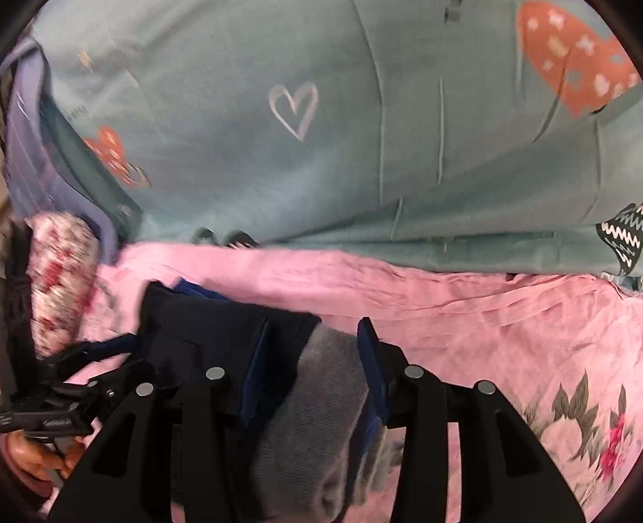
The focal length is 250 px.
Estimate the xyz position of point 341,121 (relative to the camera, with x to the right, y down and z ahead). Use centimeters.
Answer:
(1.5, -10.3, 16.4)

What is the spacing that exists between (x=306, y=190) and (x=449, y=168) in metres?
0.121

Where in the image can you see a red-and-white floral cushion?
(60, 273)

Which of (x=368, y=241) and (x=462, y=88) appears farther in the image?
(x=368, y=241)

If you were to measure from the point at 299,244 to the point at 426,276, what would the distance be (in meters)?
0.132

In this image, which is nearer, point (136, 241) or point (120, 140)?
point (120, 140)

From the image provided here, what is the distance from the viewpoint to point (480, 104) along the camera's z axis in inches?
4.47

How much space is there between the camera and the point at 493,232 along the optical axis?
182 mm

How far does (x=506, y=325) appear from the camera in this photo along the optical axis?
0.172 meters

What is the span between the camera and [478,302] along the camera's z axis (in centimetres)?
18.7

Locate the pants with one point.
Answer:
[207, 326]

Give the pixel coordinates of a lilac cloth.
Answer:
(27, 151)

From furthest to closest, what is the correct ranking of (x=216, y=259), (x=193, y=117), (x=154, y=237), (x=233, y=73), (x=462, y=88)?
(x=154, y=237)
(x=216, y=259)
(x=193, y=117)
(x=233, y=73)
(x=462, y=88)

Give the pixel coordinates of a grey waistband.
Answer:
(317, 404)

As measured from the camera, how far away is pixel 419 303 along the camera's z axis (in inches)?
8.14

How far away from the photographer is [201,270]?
29.7 centimetres

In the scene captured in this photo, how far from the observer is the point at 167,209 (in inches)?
13.10

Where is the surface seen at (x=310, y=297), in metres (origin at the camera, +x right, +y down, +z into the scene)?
(-0.011, 0.034, 0.237)

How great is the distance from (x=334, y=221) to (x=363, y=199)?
39mm

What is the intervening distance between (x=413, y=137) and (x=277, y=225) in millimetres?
160

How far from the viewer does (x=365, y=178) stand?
0.593 feet
